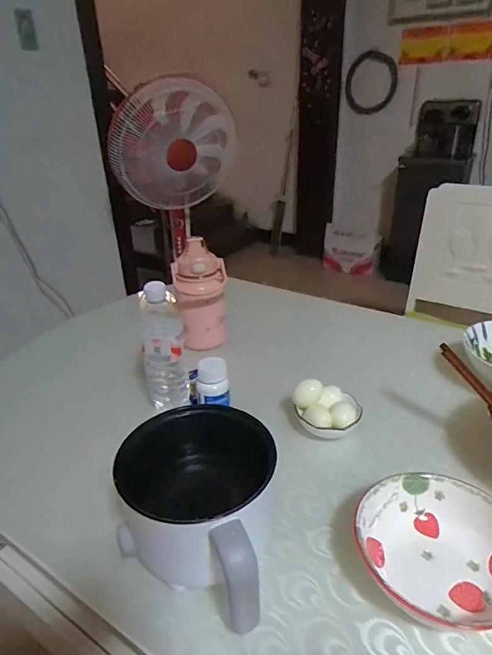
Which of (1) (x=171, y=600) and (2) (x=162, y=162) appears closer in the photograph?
(1) (x=171, y=600)

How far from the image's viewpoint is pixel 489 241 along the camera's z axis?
4.802ft

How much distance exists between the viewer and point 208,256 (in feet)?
2.850

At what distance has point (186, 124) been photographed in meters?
1.382

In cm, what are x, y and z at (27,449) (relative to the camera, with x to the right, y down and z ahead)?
(-58.5, 32.7, 119.4)

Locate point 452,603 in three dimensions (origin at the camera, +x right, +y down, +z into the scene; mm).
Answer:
(211, 282, 455)

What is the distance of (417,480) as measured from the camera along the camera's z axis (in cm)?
54.6

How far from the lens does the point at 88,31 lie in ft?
4.174

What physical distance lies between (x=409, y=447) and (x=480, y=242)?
3.464 feet

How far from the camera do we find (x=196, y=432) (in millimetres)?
566

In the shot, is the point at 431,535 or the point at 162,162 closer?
the point at 431,535

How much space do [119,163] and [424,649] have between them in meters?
1.405

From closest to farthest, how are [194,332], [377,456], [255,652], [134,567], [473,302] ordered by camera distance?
1. [255,652]
2. [134,567]
3. [377,456]
4. [194,332]
5. [473,302]

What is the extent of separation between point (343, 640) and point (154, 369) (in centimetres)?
45.6

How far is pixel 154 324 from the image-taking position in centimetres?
70.7

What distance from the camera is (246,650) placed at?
0.443 m

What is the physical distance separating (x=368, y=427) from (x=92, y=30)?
4.407 ft

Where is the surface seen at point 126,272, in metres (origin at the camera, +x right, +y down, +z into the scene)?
(-0.578, -0.265, 2.144)

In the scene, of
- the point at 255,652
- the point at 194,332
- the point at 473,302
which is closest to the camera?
the point at 255,652

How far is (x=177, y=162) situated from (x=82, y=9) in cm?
47.3

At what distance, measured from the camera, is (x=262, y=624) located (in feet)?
1.531

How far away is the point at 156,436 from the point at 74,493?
883 mm

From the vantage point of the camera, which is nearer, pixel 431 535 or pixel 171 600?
pixel 171 600
